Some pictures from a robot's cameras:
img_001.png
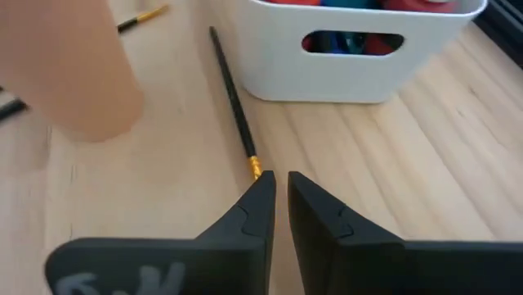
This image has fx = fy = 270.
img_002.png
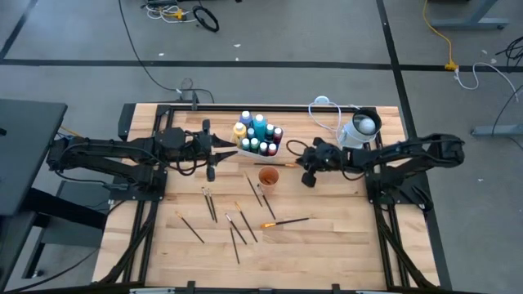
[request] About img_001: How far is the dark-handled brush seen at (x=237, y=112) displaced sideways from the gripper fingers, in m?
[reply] Left 0.026 meters.
